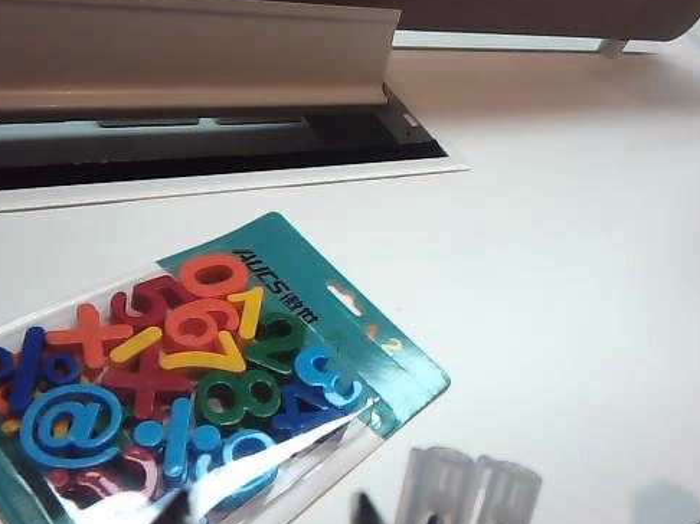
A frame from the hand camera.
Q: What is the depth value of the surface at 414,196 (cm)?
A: 40.2 centimeters
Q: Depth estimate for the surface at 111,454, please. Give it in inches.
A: 8.7 inches
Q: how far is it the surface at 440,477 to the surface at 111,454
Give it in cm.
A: 14.0 centimeters
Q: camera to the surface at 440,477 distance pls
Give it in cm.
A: 12.3 centimeters
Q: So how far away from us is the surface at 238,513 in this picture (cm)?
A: 23.1 centimeters
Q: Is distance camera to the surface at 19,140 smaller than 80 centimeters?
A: Yes
